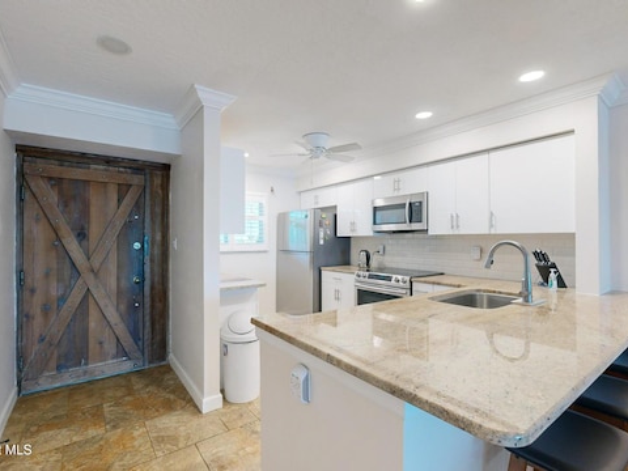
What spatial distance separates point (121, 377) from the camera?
9.93 ft

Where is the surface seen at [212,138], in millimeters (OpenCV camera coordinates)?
(-792, -755, 2470)

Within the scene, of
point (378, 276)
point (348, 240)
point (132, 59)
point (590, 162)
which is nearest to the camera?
point (132, 59)

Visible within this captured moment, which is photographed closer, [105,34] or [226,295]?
[105,34]

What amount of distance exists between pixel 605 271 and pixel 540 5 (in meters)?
1.94

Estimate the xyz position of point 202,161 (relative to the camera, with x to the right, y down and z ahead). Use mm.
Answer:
(-879, -577, 2484)

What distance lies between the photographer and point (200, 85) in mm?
2340

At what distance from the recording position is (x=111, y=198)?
10.2 ft

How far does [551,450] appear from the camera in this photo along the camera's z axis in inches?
42.8

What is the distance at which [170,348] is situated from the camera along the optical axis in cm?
336

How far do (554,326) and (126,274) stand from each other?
3413 mm

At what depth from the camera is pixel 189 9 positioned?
1.56 metres

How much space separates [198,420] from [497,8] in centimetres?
310

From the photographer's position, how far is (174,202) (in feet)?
10.7

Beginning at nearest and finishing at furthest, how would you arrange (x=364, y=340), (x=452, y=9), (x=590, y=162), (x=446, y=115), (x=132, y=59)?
(x=364, y=340) → (x=452, y=9) → (x=132, y=59) → (x=590, y=162) → (x=446, y=115)

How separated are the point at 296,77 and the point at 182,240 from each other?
5.72 feet

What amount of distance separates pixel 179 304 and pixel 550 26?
11.1ft

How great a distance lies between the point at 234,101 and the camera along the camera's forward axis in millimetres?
2605

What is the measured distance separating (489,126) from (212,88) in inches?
94.7

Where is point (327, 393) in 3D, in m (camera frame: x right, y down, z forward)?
(0.04, 0.56, 1.14)

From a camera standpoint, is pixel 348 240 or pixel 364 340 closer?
pixel 364 340

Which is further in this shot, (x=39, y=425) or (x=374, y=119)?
(x=374, y=119)

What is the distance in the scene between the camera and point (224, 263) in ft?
15.3
